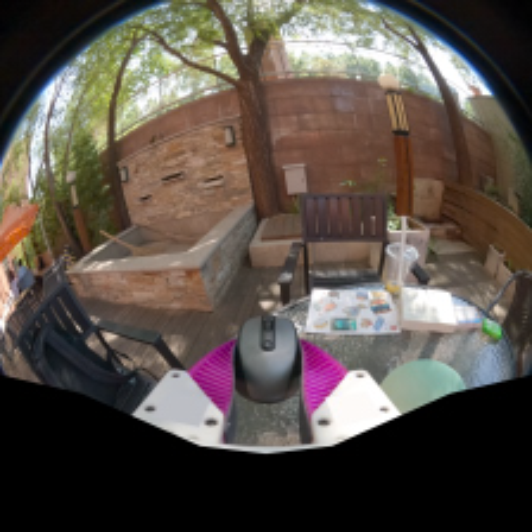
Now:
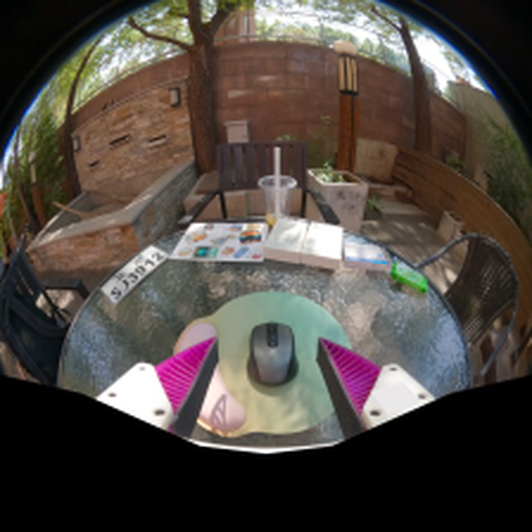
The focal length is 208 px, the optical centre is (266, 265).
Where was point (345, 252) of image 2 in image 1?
[457, 317]
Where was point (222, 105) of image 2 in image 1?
[277, 147]
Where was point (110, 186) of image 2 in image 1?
[164, 223]
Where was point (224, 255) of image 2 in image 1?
[364, 327]
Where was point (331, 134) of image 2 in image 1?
[383, 175]
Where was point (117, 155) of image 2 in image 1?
[171, 192]
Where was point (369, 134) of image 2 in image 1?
[417, 172]
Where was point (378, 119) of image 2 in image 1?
[423, 155]
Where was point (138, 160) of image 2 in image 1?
[194, 200]
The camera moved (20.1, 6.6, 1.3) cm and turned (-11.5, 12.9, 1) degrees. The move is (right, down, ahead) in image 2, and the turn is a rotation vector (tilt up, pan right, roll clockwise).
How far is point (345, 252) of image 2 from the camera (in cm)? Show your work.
In image 1: (457, 317)
Lens distortion: too large to triangulate
Depth ≈ 40.1 cm
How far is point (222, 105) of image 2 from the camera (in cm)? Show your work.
In image 1: (277, 147)
Lens distortion: too large to triangulate
Depth ≈ 235.7 cm
